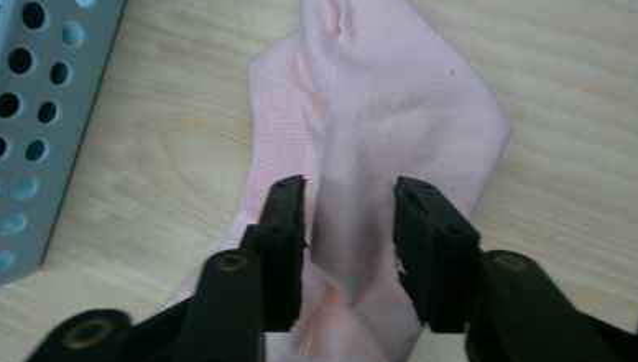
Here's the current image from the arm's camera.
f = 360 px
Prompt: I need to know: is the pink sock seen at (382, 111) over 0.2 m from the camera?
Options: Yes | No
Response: No

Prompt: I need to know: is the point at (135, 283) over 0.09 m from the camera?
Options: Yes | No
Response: Yes

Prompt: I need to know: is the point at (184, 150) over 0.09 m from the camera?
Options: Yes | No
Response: Yes

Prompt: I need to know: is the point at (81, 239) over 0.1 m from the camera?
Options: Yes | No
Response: Yes

